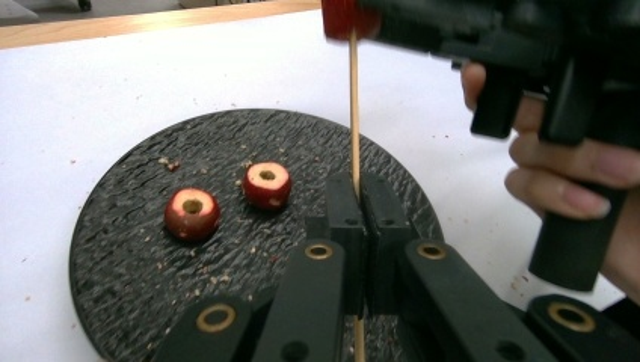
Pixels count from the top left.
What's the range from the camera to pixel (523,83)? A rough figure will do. Approx. 15 centimeters.
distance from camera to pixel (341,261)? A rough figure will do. Approx. 7 centimeters.
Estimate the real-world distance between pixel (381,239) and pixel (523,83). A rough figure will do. Approx. 12 centimeters.
